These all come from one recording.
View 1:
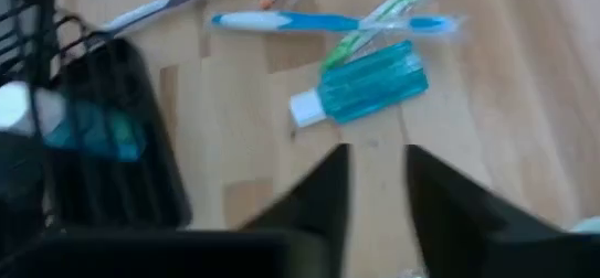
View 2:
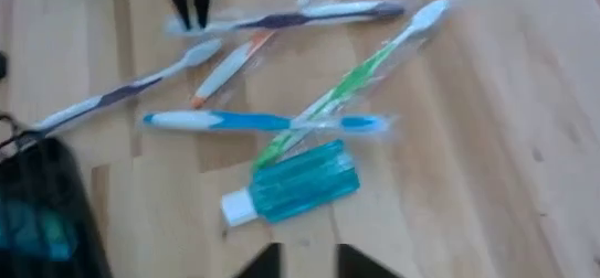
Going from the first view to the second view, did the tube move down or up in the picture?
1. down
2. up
1. down
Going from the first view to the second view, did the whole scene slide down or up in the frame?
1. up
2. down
2. down
